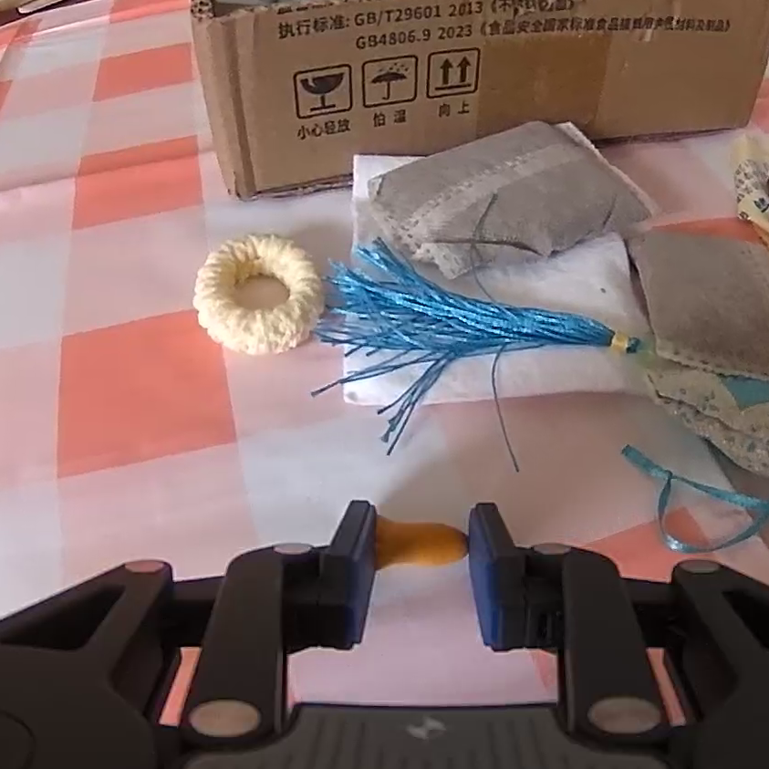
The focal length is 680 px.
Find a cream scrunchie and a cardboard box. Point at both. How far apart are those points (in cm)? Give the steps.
Cream scrunchie: at (252, 331), depth ~ 19.9 cm
Cardboard box: at (652, 38), depth ~ 25.0 cm
Difference in the image plane ~ 19.2 cm
Depth difference = 25.0 - 19.9 = 5.1 cm
Straight-line distance = sqrt(difference in the image plane**2 + depth difference**2) = sqrt(19.2**2 + 5.1**2) = 19.9 cm
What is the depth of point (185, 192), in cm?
25.8
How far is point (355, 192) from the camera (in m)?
0.248
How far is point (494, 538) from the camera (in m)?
0.121
